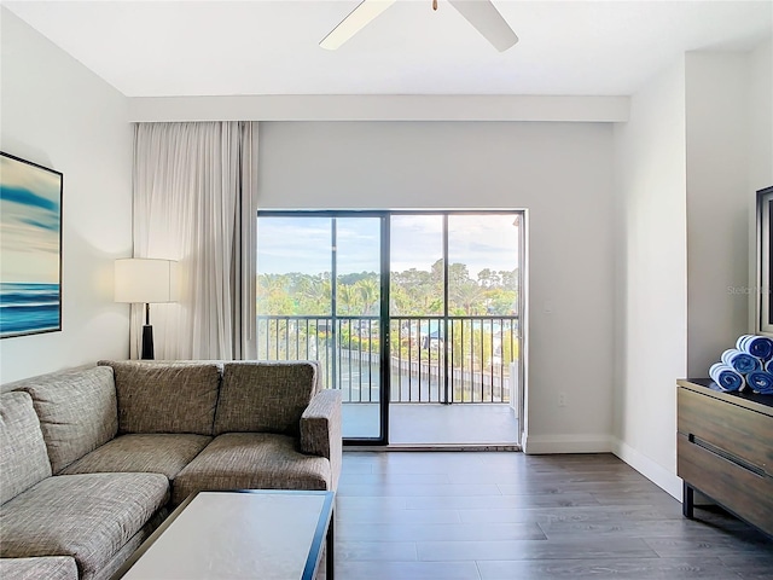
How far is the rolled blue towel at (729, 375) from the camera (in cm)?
235.7
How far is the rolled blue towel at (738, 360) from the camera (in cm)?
235.2
